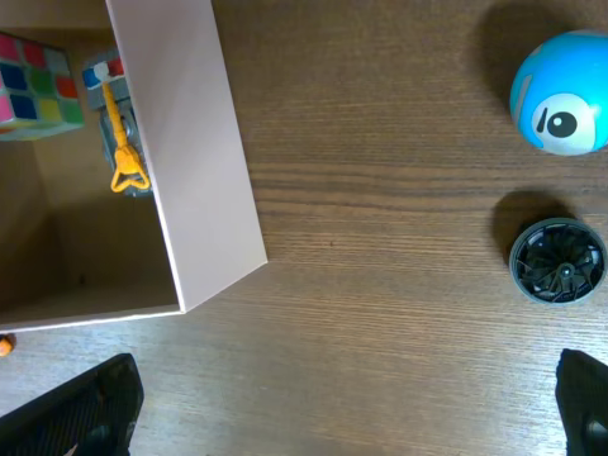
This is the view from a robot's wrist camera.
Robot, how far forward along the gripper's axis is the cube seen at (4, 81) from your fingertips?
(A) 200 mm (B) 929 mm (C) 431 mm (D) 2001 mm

(A)

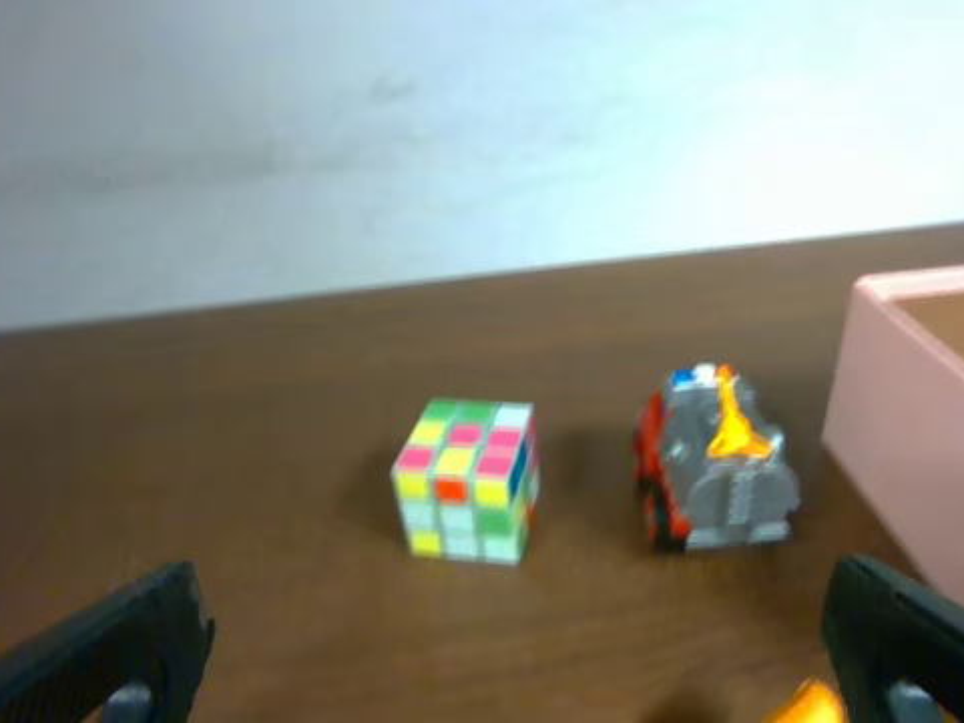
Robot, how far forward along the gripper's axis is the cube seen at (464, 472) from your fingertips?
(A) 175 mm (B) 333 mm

(A)

